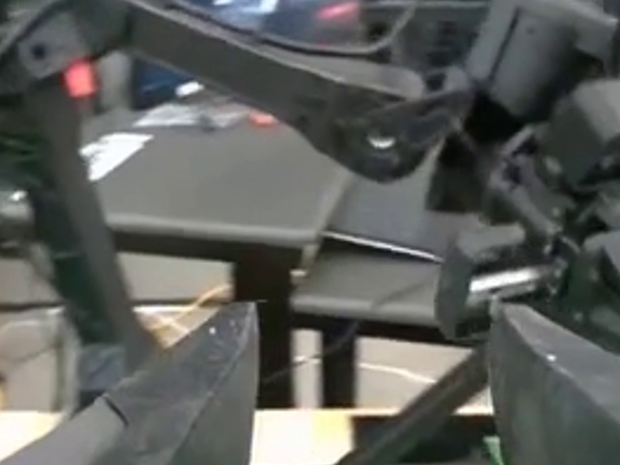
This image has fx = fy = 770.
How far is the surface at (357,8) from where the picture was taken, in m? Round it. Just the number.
1.29

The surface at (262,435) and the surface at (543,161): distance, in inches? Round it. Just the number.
18

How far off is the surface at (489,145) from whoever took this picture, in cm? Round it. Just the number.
42

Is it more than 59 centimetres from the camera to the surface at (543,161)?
No.

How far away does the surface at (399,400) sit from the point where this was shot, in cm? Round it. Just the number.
84

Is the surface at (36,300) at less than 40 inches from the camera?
No.

